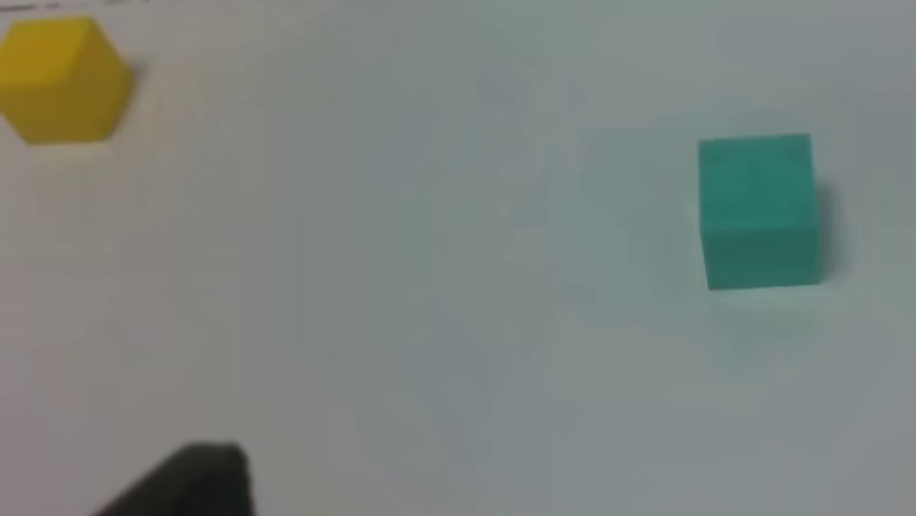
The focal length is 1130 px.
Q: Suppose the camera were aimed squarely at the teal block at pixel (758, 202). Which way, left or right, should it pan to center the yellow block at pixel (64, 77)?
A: left
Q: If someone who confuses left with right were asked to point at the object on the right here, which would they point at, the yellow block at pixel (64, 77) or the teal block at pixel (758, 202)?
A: the yellow block
